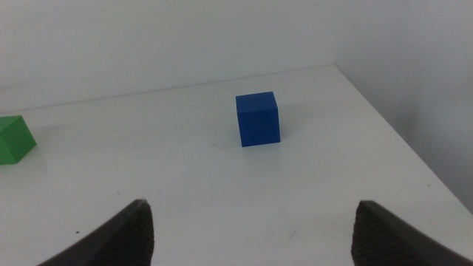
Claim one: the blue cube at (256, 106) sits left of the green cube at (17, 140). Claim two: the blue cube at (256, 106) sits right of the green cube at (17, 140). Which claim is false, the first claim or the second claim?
The first claim.

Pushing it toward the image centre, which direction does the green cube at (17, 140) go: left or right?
Right.

